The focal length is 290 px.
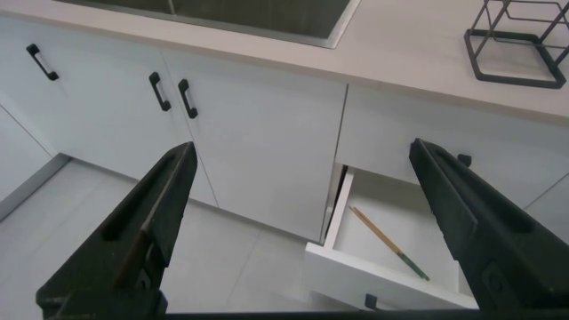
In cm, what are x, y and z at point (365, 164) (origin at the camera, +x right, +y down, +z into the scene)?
(17.8, 0.5, 60.2)

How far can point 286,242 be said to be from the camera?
1.05 m

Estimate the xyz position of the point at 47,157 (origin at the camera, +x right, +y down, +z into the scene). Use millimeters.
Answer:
(-926, -13, 1198)

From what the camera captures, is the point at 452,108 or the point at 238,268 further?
the point at 238,268

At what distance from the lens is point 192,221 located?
111.1cm

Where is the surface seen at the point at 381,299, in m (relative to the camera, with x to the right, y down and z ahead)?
(0.198, 0.263, 0.559)

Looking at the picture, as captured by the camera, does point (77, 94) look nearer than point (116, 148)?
Yes

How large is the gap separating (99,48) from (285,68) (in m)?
0.44

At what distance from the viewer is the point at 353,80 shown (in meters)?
0.46

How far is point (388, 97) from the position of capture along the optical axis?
0.47 m

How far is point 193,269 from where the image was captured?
1010mm

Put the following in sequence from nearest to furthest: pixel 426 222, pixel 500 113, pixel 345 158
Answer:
pixel 500 113, pixel 345 158, pixel 426 222

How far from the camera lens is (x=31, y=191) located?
1182mm

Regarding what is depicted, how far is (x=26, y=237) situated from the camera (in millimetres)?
1091

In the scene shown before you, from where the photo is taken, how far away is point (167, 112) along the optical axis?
72.2 centimetres

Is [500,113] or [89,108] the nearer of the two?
[500,113]

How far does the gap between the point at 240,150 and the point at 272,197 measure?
18.4 cm

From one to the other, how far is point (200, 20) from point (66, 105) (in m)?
0.57

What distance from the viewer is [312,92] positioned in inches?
20.27

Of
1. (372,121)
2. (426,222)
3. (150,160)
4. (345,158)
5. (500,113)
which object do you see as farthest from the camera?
(150,160)

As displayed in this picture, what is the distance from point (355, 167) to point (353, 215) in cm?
17.8

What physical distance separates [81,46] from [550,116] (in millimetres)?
872

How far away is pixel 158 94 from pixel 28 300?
87.0cm
